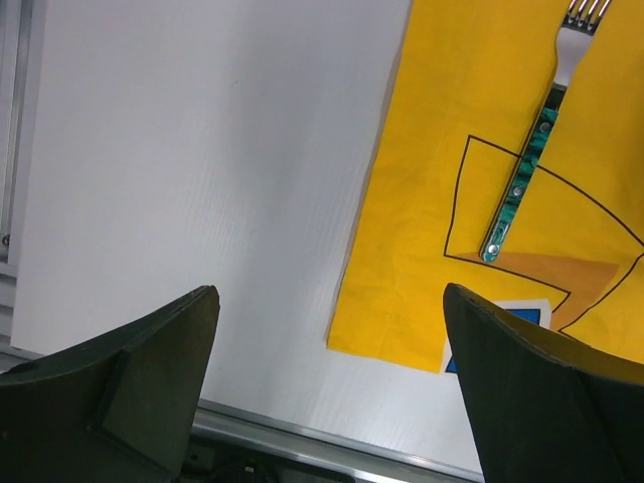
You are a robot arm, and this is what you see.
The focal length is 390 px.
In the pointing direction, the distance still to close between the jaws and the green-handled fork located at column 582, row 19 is 0.200m.
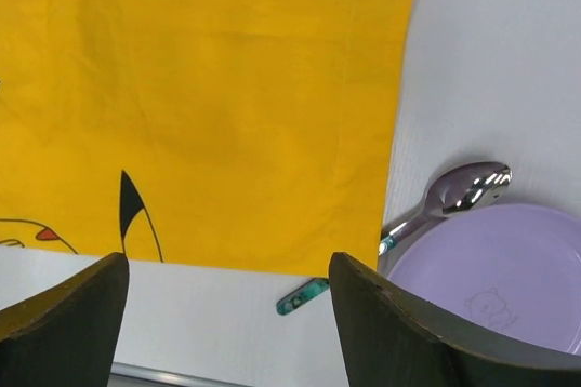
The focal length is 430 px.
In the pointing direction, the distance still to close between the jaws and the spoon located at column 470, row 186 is 0.129m.
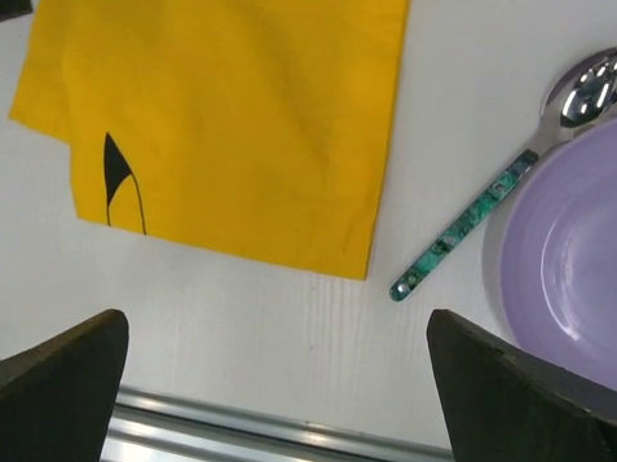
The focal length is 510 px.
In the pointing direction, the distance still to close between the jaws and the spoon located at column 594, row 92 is 0.188m.
